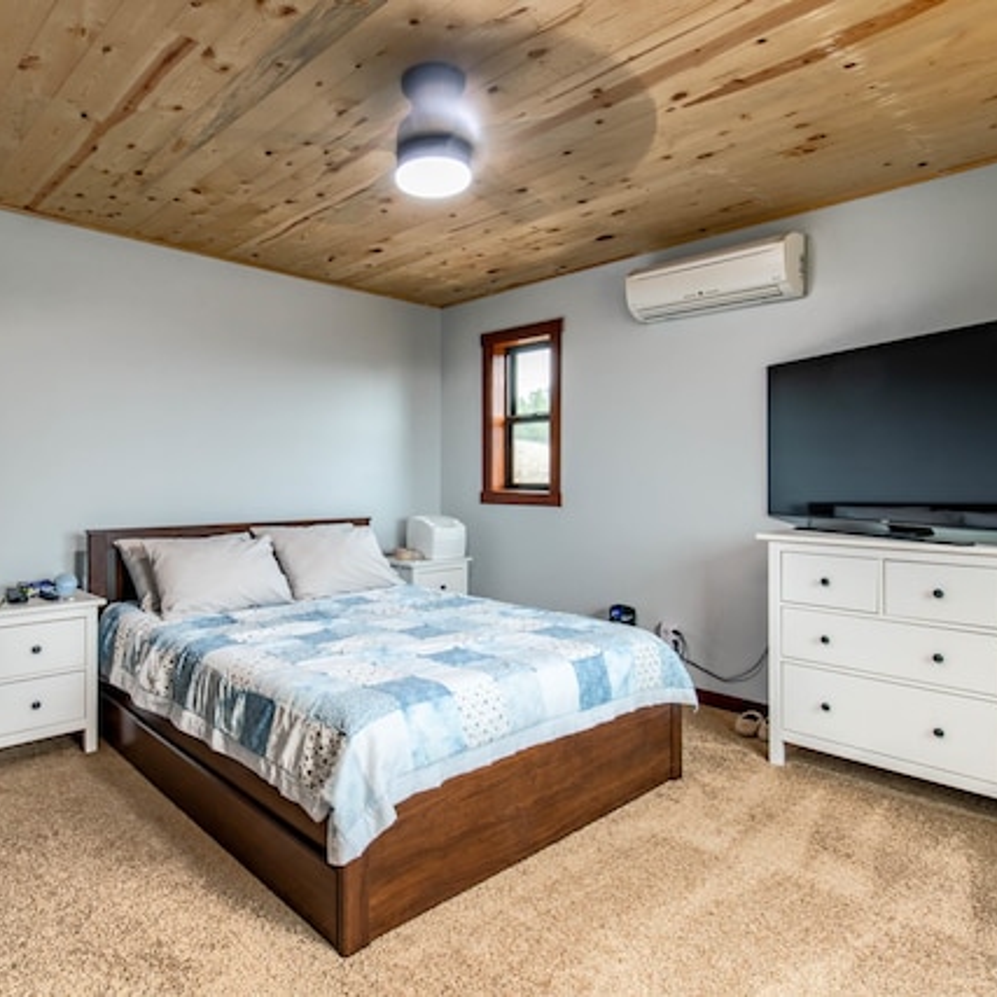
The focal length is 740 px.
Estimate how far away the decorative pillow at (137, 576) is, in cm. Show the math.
Opposite edges: (130, 538), (145, 611)
Actual size ≈ 35.7 cm
Size in the image = √((145 − 130)² + (611 − 538)²) = 75 px
Distance = focal length × actual size / size in the image = 740 × 35.7 / 75 = 352.2 cm
